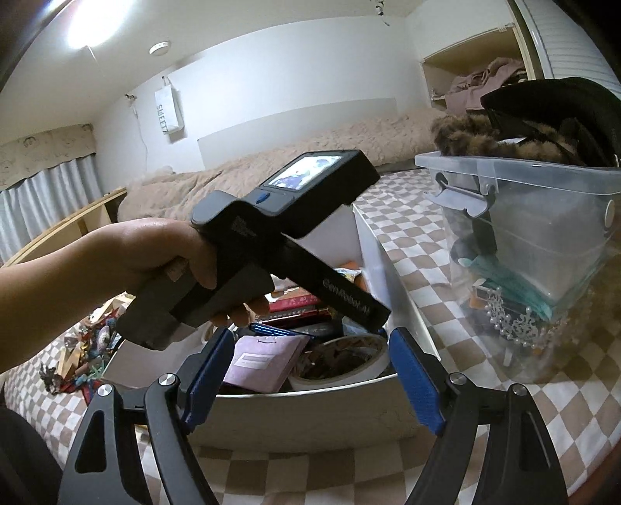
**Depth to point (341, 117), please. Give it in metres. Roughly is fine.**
Close to 1.13 metres.

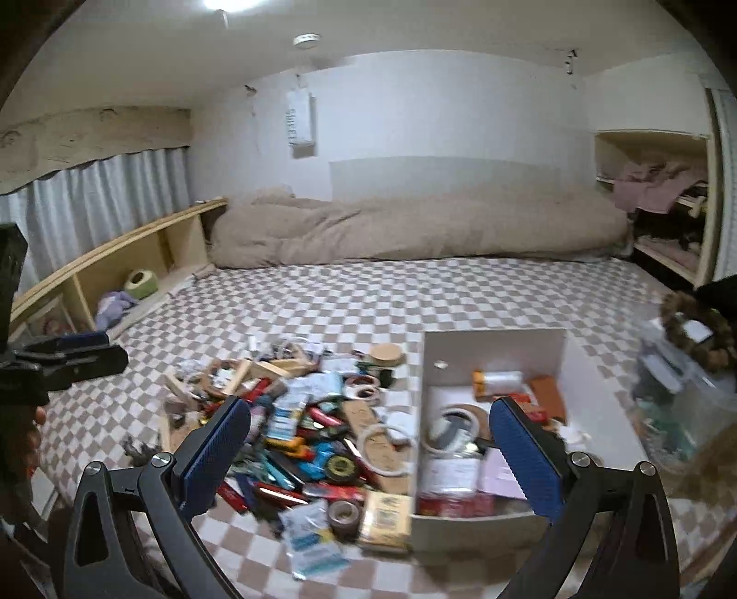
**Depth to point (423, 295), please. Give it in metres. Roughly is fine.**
Close to 0.81 metres.

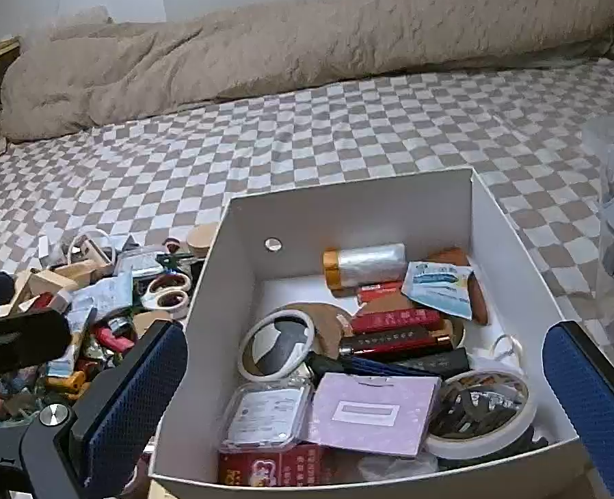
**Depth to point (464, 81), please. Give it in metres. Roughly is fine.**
Close to 0.90 metres.

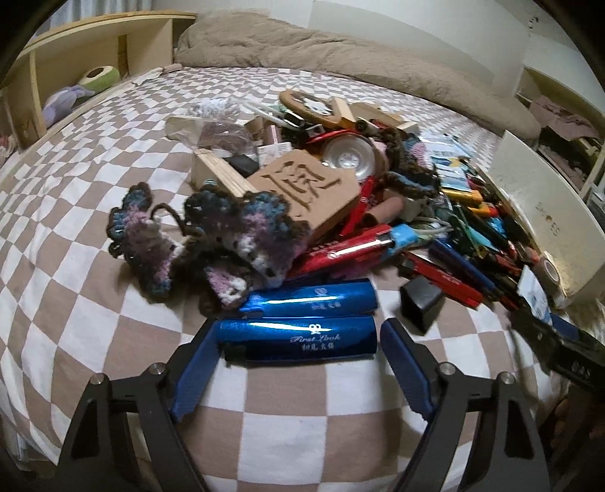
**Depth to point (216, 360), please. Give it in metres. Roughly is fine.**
Close to 0.10 metres.

